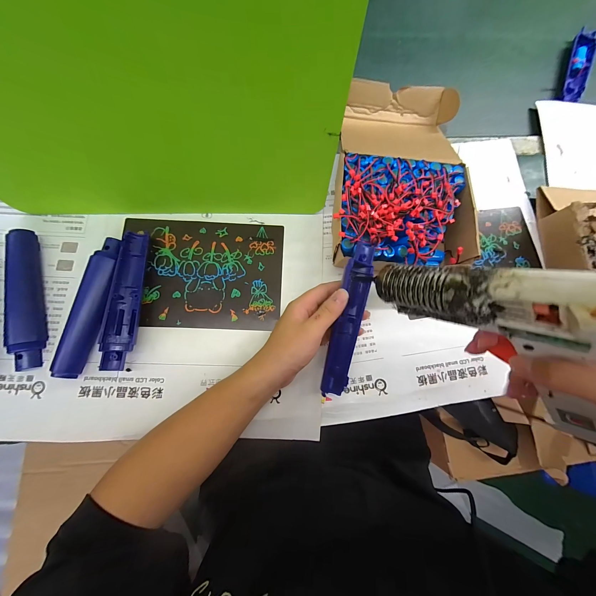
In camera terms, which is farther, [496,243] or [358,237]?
[496,243]

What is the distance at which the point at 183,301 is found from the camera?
0.317m

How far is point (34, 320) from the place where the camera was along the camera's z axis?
288mm

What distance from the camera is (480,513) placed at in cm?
97.7

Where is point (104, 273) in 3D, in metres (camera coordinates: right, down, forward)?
(-0.234, -0.029, 0.302)

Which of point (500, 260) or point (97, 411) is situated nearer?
point (97, 411)

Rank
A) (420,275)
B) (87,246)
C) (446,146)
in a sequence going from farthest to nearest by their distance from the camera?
(446,146), (87,246), (420,275)

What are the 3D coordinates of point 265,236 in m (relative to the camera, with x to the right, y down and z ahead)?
(-0.045, -0.085, 0.343)

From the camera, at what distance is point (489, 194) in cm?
37.5

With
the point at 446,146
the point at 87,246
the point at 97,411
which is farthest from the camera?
the point at 446,146

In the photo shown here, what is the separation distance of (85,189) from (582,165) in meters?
0.781

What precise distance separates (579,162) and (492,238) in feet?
0.660

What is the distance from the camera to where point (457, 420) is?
2.198 ft

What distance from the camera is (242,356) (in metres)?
0.304

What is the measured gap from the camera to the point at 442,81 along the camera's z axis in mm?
433

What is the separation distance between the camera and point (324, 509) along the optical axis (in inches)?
14.26

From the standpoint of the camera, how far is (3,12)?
0.867ft

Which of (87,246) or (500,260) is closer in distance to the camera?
(87,246)

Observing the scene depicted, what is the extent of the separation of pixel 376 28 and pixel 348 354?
0.565 metres

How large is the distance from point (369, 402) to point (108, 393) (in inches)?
11.90

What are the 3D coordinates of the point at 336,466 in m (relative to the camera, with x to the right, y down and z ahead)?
(0.060, 0.263, 0.390)

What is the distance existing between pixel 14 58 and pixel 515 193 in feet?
2.184

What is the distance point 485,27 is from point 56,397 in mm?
885
